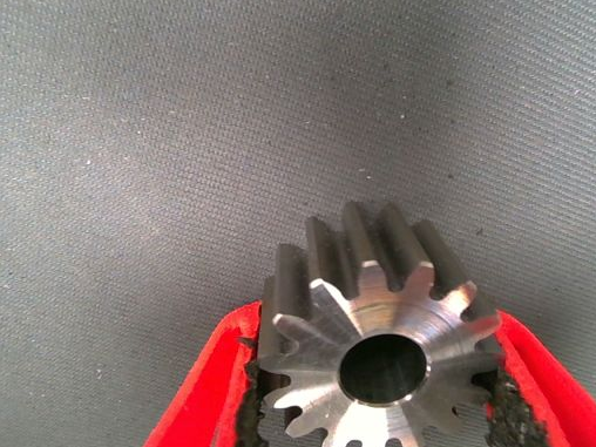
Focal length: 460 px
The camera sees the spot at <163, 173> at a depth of 8.8 cm.
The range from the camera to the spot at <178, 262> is 9.6 cm.
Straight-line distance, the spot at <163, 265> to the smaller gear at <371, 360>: 4.6 cm.
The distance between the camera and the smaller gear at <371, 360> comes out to 8.2 cm.
